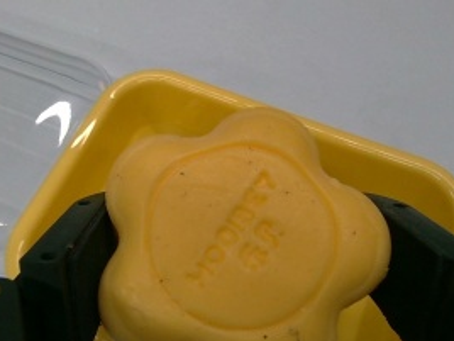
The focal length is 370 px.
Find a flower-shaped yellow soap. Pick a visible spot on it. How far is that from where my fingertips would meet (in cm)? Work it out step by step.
Where the fingertips would meet: at (233, 224), depth ≈ 11.2 cm
Flower-shaped yellow soap: at (253, 248), depth ≈ 6.7 cm
Forward = object depth − fingertip depth = 6.7 − 11.2 = -4.5 cm
Right of the fingertips ≈ 0.0 cm
Down from the fingertips ≈ 0.2 cm
Straight-line distance = √(forward² + right² + down²) = √((-4.5)² + 0.0² + 0.2²) = 4.5 cm
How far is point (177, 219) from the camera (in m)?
0.069
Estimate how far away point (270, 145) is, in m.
0.072
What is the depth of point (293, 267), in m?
0.066
